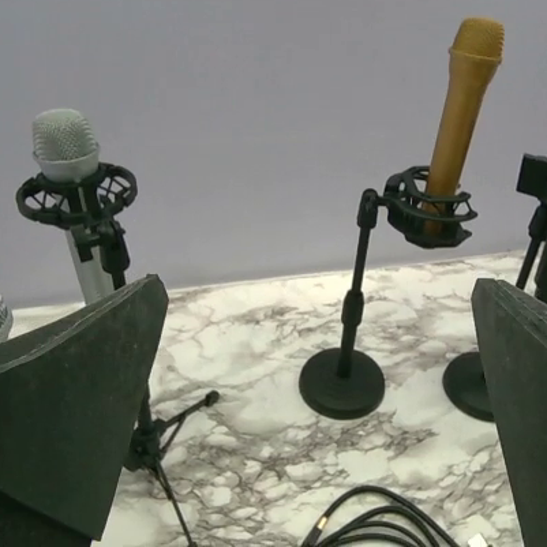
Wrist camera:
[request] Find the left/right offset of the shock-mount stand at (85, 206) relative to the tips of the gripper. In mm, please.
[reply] Left 213 mm
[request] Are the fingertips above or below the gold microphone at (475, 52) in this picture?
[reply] Below
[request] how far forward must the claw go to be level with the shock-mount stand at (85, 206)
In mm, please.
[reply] Around 219 mm
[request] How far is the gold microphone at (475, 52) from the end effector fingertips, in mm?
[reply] Around 390 mm
